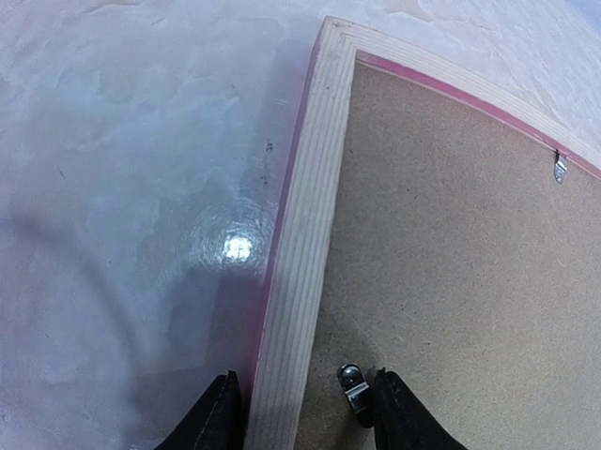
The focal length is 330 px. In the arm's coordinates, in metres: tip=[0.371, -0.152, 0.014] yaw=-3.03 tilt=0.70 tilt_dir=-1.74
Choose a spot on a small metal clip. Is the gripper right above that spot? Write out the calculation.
Small metal clip: pixel (353, 386)
Where the gripper would land: (305, 389)
Gap right in the image ~ 0.017 m
Gap up in the image ~ -0.001 m
Image right, in the arm's axes = (cos(yaw), sin(yaw)) = (cos(-3.03), sin(-3.03)) = (-0.994, -0.111)
Image up, in the arm's axes = (-sin(yaw), cos(yaw)) = (0.111, -0.994)
Move = gap right * image right + gap up * image up = 0.017 * (-0.994, -0.111) + (-0.001) * (0.111, -0.994) = (-0.017, -0.001) m
Goal = tip + move = (0.371, -0.152) + (-0.017, -0.001) = (0.354, -0.153) m
Distance to move = sqrt((-0.017)**2 + (-0.001)**2) = 0.017 m
Lined up (within 0.02 m)? 0.017 < 0.02, so yes
